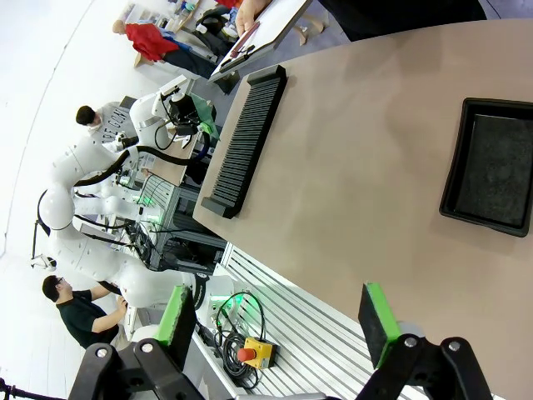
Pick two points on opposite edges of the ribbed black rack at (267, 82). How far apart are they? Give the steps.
True size ≈ 48.5 cm
Edge pixels: (217, 214), (274, 65)
Size in the image = √((274 - 217)² + (214 - 65)²) = 160 px
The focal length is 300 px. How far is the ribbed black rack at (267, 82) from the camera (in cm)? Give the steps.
Depth = focal length × true size / size in the image = 300 × 48.5 / 160 = 90.9 cm
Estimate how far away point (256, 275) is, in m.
0.97
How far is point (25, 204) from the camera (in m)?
3.55
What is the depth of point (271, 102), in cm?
84.9
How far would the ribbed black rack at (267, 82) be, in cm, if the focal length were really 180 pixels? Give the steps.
Depth = focal length × true size / size in the image = 180 × 48.5 / 160 = 54.6 cm
